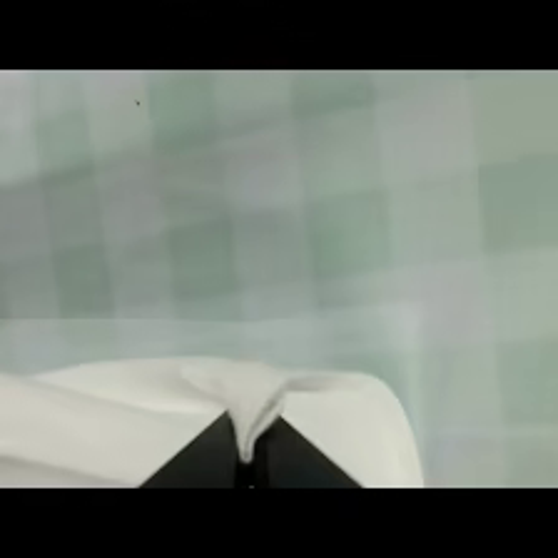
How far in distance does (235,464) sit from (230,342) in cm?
16.0

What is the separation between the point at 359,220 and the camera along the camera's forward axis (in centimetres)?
27.9

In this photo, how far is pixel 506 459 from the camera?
0.864 feet

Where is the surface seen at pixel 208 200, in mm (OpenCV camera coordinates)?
(-19, -59, 309)

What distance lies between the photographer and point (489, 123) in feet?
0.839

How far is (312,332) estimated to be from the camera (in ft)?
0.964

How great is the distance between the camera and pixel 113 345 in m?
0.341

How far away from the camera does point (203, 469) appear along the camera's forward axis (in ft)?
0.461

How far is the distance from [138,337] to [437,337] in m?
0.166

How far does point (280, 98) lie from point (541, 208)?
134mm

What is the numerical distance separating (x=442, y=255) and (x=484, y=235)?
0.065ft

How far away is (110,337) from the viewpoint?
34.1 cm

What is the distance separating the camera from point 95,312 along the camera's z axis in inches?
13.51

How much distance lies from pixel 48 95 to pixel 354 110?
7.27 inches

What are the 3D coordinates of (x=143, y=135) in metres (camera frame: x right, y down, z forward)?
(-0.055, -0.098, 0.320)

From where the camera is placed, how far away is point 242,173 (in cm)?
30.0

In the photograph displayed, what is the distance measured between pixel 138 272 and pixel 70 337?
63mm

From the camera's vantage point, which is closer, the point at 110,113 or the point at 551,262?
the point at 551,262

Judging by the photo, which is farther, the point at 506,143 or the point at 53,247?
the point at 53,247

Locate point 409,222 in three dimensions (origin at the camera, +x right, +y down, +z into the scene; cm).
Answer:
(7.9, -4.1, 27.1)
